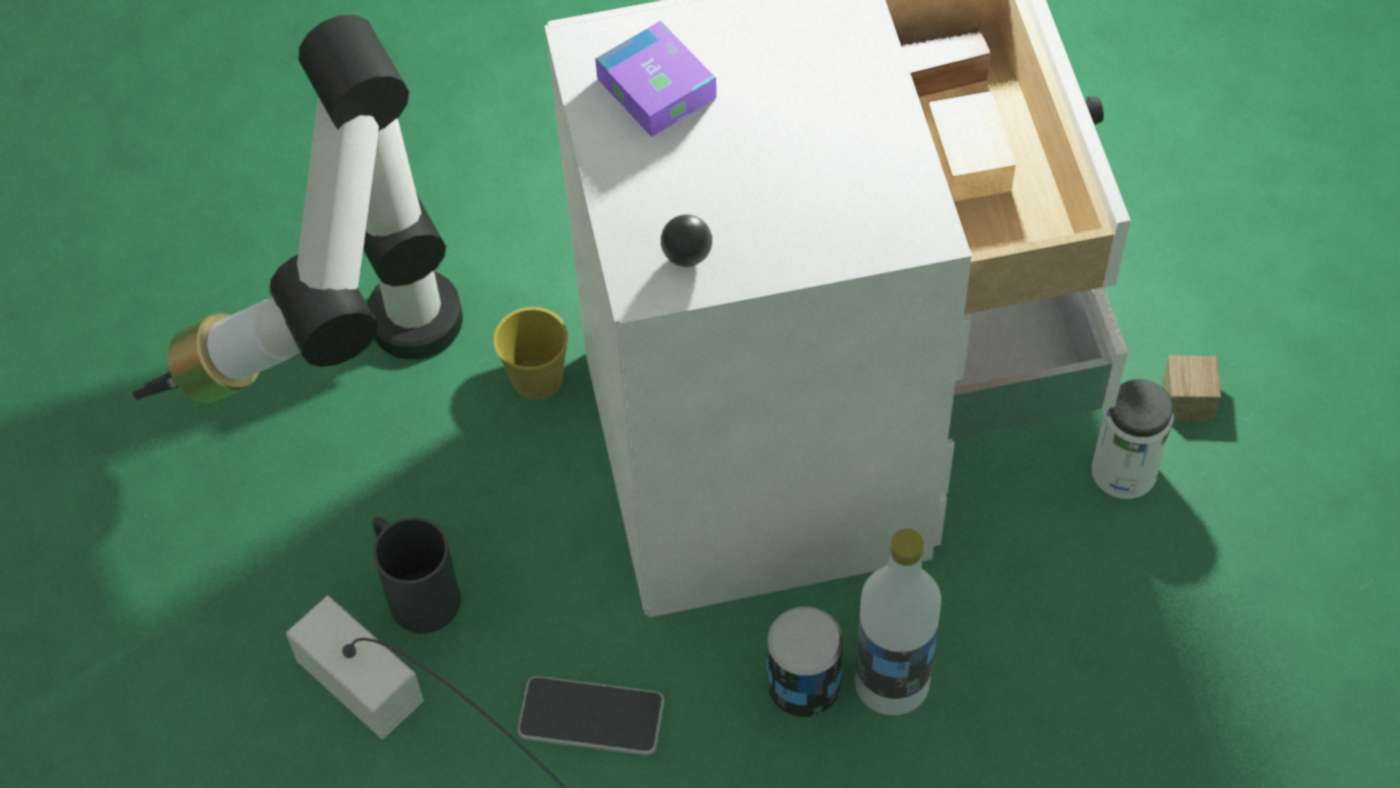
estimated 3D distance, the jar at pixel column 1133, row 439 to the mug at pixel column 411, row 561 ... 0.8 meters.
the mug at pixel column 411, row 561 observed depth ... 2.4 meters.
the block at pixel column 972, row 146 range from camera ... 2.1 meters.
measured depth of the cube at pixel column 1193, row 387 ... 2.5 meters.
